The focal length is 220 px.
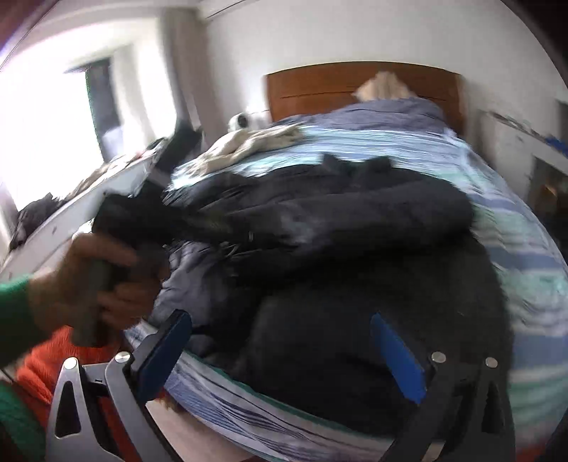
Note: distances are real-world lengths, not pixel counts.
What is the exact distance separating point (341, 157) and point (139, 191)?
73.9 centimetres

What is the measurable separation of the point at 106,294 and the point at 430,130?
5.083 feet

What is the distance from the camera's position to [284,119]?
1.747m

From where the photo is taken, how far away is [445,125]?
0.986 meters

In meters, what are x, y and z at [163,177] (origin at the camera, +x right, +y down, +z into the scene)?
(-0.088, -0.049, 0.136)

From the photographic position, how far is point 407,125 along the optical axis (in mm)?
1057

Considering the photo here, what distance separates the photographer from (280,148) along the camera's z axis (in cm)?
96.0

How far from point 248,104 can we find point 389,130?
156.4cm

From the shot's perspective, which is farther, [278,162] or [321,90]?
[321,90]

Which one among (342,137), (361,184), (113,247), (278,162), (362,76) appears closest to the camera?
(113,247)

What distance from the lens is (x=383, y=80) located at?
1.155m

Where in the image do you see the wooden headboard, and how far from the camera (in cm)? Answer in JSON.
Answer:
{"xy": [352, 86], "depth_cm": 133.7}

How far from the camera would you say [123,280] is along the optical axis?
0.364 ft

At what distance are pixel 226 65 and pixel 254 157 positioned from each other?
6.070 ft

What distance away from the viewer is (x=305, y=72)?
144.3 centimetres

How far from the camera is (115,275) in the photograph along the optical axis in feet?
0.354

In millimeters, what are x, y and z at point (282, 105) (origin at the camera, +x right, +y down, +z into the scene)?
(-7, -1289, 1721)

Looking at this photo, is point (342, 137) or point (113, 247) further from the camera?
point (342, 137)
